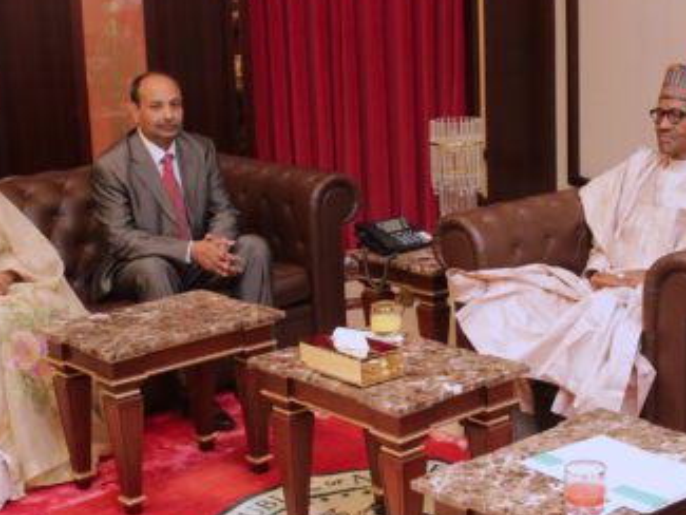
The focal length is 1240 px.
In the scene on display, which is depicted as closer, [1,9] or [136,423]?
[136,423]

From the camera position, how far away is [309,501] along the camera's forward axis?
12.2ft

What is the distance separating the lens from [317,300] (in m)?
5.06

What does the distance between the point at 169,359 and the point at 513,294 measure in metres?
1.16

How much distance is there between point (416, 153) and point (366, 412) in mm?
3922

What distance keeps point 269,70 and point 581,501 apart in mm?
4387

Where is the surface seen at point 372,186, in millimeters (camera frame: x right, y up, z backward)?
(168, 393, -6928)

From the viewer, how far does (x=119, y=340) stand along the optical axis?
12.5 ft

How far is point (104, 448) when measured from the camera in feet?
14.2

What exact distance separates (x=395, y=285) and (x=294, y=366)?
131 centimetres

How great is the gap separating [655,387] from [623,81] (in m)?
2.75

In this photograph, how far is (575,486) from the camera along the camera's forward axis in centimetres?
242

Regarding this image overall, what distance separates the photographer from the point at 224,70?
6.17m

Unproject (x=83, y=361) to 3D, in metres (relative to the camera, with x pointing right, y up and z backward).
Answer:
(-0.77, -0.31, -3.87)

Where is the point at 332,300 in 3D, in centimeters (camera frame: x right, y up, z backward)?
(-4, -17, -509)

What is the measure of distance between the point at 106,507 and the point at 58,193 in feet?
5.24

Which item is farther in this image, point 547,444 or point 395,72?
point 395,72

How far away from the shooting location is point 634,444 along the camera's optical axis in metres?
2.79

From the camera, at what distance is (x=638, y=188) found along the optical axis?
14.6 ft

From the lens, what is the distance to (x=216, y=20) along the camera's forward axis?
6109 millimetres

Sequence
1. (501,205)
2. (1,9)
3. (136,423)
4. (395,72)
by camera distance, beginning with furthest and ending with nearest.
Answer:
1. (395,72)
2. (1,9)
3. (501,205)
4. (136,423)

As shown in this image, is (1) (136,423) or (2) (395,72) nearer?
(1) (136,423)

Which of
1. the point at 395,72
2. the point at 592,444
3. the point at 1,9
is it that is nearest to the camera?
the point at 592,444
